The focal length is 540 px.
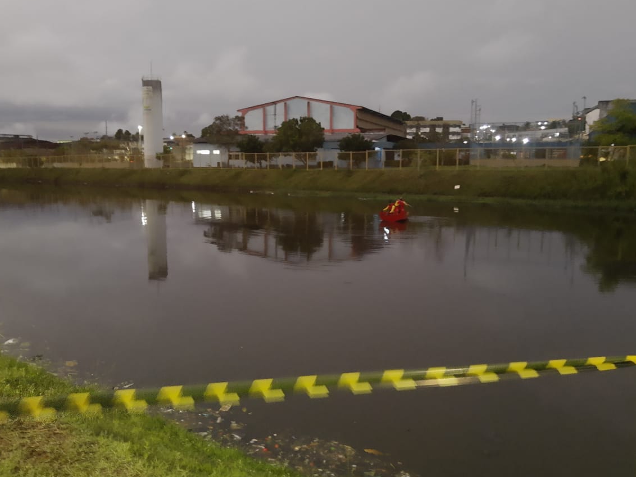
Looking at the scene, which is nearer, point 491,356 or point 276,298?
point 491,356

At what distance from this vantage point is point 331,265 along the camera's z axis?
16711 millimetres

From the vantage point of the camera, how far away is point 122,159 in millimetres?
71147

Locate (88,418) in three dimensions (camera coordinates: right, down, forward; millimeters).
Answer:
(-2261, 1777, 5345)

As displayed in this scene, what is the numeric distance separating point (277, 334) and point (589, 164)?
35363 millimetres

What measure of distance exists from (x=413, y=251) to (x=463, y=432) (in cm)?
1281

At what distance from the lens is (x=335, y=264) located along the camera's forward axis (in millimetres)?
16789

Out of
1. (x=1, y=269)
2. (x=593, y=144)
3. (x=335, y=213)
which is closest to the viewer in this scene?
(x=1, y=269)

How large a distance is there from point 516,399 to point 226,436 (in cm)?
396

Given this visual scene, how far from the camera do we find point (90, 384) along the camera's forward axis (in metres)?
7.29

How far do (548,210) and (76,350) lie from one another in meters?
30.9

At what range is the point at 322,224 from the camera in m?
26.3

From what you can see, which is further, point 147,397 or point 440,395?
point 440,395

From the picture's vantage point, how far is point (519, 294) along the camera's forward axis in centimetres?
1328

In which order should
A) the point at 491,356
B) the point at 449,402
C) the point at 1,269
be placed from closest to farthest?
the point at 449,402, the point at 491,356, the point at 1,269

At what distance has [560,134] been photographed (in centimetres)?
6455

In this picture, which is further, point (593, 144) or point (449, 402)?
point (593, 144)

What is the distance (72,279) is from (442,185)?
3194cm

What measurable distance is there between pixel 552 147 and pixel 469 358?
40.2 meters

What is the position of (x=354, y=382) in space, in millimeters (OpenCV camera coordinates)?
(282, 1117, 4212)

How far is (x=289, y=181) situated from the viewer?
49647 mm

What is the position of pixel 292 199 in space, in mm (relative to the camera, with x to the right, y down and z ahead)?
(-1940, -3054, 42251)

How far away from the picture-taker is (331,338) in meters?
9.75
